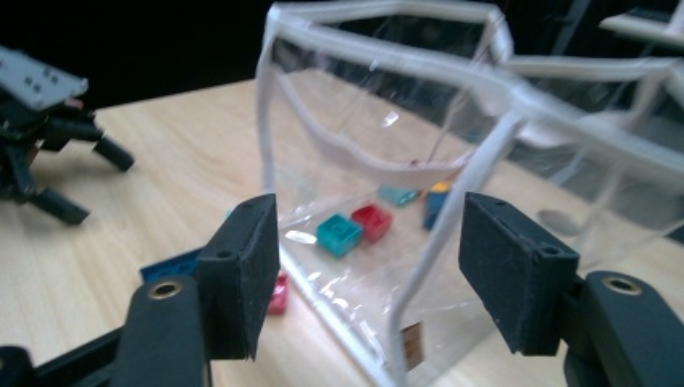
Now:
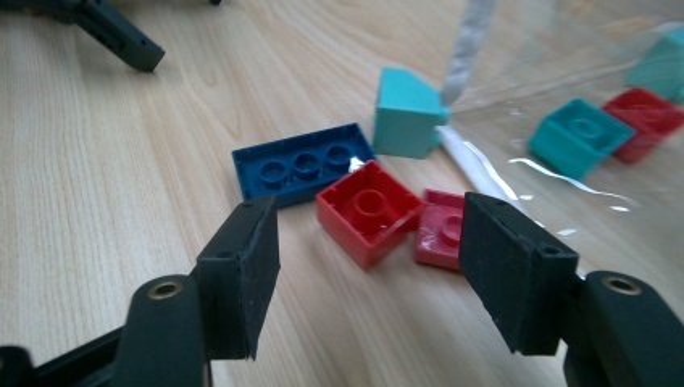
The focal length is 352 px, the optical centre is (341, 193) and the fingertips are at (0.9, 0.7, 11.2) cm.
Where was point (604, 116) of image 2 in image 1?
[349, 221]
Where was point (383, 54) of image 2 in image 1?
[238, 194]
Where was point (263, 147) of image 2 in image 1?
[159, 263]
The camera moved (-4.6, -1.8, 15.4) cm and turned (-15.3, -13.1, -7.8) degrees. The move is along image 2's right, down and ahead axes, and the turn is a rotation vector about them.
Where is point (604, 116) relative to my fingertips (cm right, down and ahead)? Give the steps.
Match in image 1: (349, 221)
Lens distortion: small
With the camera's turn undone = (349, 221) rotated by (15.3, 13.1, 7.8) degrees = (435, 132)
Shift in x = 435 - 604 = -169 px
Pixels from centre = 435 - 341 = 94 px
Depth = (focal length * move right - pixels from centre * move ahead) / shift = (352 * (-4.6) - 94 * 15.4) / (-169) = (-1619.2 - 1447.6) / (-169) = -3066.8 / (-169) = 18.1 cm
Right of the camera = (x - centre x) * depth / focal length = (604 - 341) * 18.1 / 352 = 13.5 cm
Down from the camera = (y - centre y) * depth / focal length = (116 - 193) * 18.1 / 352 = -4.0 cm
Offset = (right, down, depth) - fingertips = (13.5, -4.0, 18.1) - (0.9, 0.7, 11.2) = (12.6, -4.7, 6.9) cm
Would closing now pinch that exact spot? no
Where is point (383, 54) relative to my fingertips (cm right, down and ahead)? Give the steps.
Match in image 1: (238, 194)
Lens distortion: small
With the camera's turn undone = (238, 194) rotated by (15.3, 13.1, 7.8) degrees = (326, 91)
Shift in x = 326 - 383 = -57 px
Pixels from centre = 326 - 341 = -15 px
Depth = (focal length * move right - pixels from centre * move ahead) / shift = (352 * (-4.6) - (-15) * 15.4) / (-57) = (-1619.2 - (-231)) / (-57) = -1388.2 / (-57) = 24.4 cm
Right of the camera = (x - centre x) * depth / focal length = (383 - 341) * 24.4 / 352 = 2.9 cm
Down from the camera = (y - centre y) * depth / focal length = (54 - 193) * 24.4 / 352 = -9.6 cm
Offset = (right, down, depth) - fingertips = (2.9, -9.6, 24.4) - (0.9, 0.7, 11.2) = (2.0, -10.3, 13.2) cm
Would closing now pinch that exact spot? no
